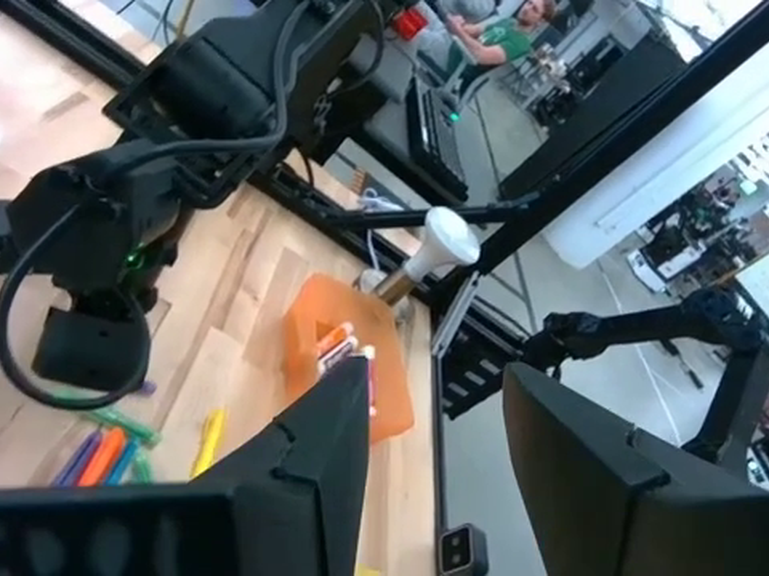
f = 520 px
Is the gap between the fingertips and the blue marker seen at (125, 458) smaller than 20cm? Answer yes or no.
Answer: No.
how far in front of the tool tip is the yellow marker seen at (215, 423), along the approach
Answer: Approximately 31.1cm.
Need to align with the yellow marker seen at (215, 423): what's my horizontal and vertical correction?
Answer: 17.7cm left, 22.0cm down.
